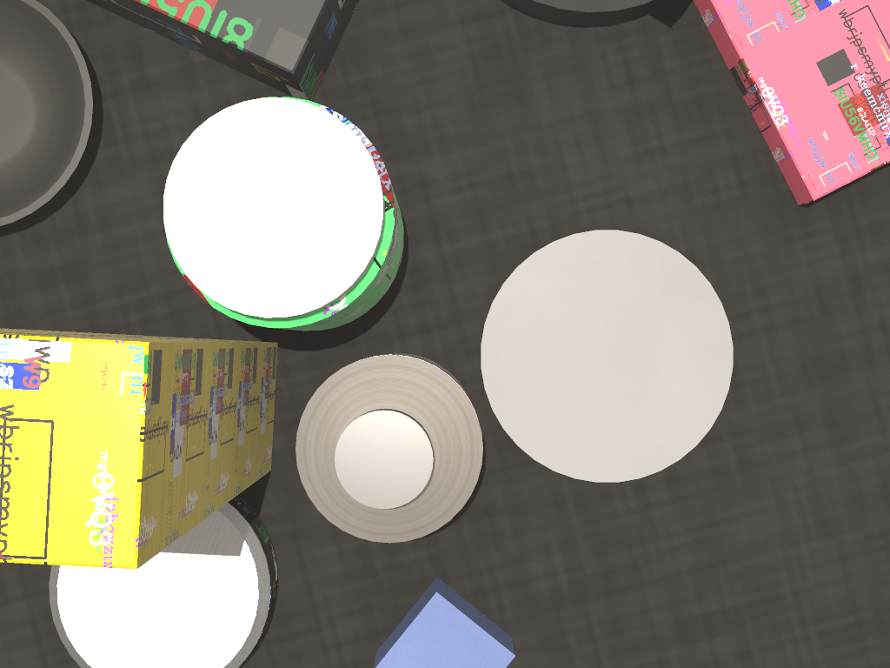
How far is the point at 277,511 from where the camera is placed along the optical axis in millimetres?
641

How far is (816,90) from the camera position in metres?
0.616

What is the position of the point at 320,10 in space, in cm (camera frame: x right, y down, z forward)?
(-4.5, -11.6, 56.8)

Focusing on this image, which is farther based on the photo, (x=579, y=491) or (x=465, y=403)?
(x=579, y=491)

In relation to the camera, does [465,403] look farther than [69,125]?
No

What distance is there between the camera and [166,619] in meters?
0.606

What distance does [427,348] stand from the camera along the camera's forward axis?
0.642m

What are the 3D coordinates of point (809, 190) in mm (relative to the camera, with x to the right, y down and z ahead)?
(141, -56, 616)

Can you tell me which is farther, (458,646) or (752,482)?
(752,482)

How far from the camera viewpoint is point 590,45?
2.108 feet

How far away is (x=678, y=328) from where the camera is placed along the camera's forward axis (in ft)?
2.093

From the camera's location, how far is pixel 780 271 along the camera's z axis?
0.642m

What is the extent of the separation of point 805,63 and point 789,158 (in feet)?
0.121

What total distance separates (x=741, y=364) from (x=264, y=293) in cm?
23.1

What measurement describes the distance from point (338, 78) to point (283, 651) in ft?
0.762

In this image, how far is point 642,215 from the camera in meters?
0.642

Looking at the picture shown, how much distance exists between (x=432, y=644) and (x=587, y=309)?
0.480 feet
